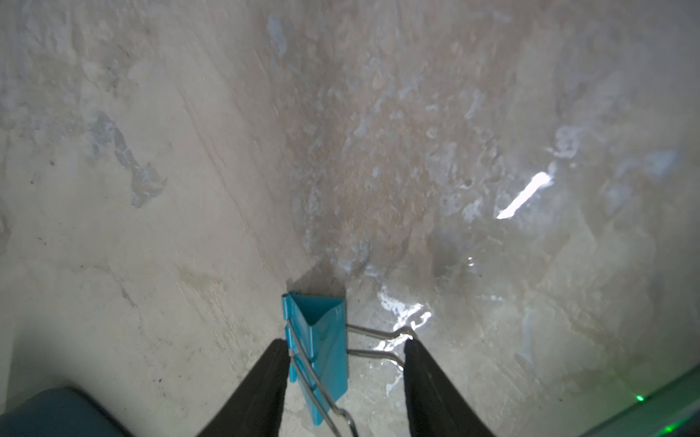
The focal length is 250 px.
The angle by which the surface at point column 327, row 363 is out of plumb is 29 degrees.
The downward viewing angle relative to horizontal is 70 degrees.
